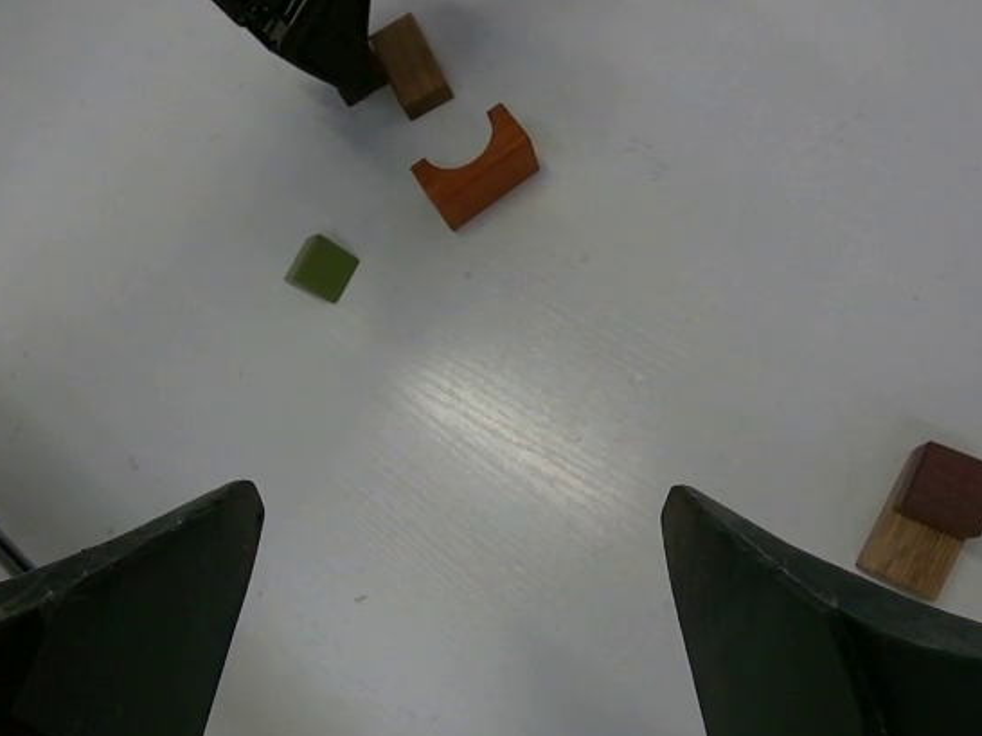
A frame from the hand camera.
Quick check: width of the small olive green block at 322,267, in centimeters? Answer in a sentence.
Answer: The width of the small olive green block at 322,267 is 3.0cm.
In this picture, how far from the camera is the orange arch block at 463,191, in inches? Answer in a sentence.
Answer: In this image, the depth of the orange arch block at 463,191 is roughly 14.6in.
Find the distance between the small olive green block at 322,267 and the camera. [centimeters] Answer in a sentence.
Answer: The distance between the lens and the small olive green block at 322,267 is 39.5cm.
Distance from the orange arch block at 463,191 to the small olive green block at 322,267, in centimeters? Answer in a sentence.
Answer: In the real scene, the small olive green block at 322,267 and the orange arch block at 463,191 are separated by 9.0cm, point to point.
